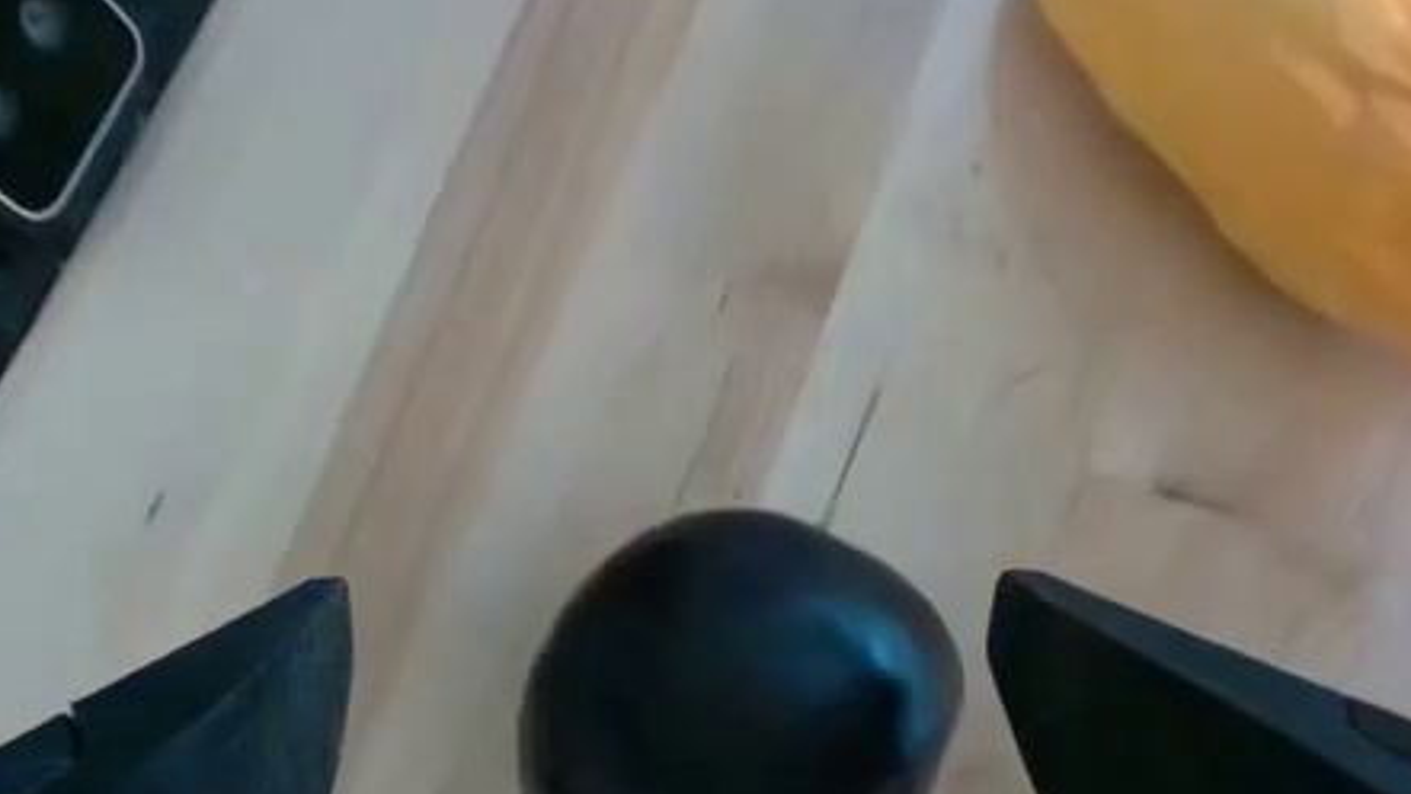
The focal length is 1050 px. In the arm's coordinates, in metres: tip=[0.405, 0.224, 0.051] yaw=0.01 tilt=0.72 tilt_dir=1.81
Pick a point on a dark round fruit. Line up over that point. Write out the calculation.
Dark round fruit: at (740, 734)
Where the gripper would land: (706, 646)
Gap right in the image ~ 0.004 m
Gap up in the image ~ -0.010 m
Image right, in the arm's axes = (cos(yaw), sin(yaw)) = (cos(0.01), sin(0.01)) = (1.000, 0.010)
Image up, in the arm's axes = (-sin(yaw), cos(yaw)) = (-0.010, 1.000)
Move = gap right * image right + gap up * image up = 0.004 * (1.000, 0.010) + (-0.010) * (-0.010, 1.000) = (0.004, -0.010) m
Target = tip + move = (0.405, 0.224) + (0.004, -0.010) = (0.409, 0.214) m
Length of the move = sqrt(0.004**2 + (-0.010)**2) = 0.011 m
Lined up before moving (within 0.02 m)? 0.011 < 0.02, so yes
